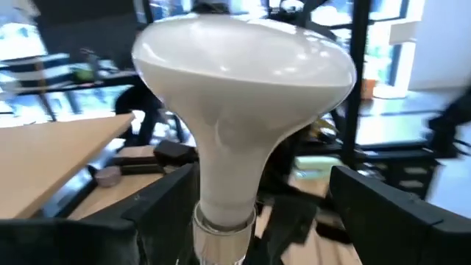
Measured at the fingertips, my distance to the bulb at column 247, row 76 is 4.6 centimetres.
